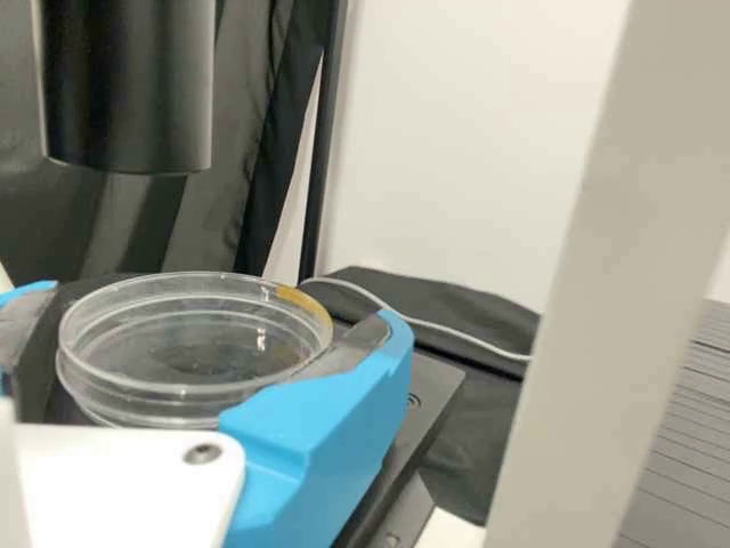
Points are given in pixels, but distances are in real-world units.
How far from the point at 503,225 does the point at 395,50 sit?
352mm

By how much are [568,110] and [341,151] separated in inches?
16.18

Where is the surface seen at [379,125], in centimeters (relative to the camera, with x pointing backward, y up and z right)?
(-93.9, 27.0, 2.6)

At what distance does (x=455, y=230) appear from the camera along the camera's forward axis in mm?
922

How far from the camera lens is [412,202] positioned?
947 millimetres

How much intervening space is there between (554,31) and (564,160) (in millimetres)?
187

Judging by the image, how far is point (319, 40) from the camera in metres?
0.936

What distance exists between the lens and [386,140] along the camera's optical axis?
93.9 centimetres

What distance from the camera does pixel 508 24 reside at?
786 mm

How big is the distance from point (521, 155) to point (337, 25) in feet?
1.295

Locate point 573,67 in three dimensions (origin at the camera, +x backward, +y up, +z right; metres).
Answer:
(-0.761, 0.301, 0.306)

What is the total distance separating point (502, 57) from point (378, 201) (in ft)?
1.068

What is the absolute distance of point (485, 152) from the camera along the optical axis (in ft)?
2.818

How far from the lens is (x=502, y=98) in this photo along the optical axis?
82.1 centimetres

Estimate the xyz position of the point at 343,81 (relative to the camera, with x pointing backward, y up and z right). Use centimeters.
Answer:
(-95.1, 35.2, -3.9)

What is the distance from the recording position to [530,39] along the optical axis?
0.778m

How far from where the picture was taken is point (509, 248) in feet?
2.907

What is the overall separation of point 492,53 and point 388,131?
0.717 feet
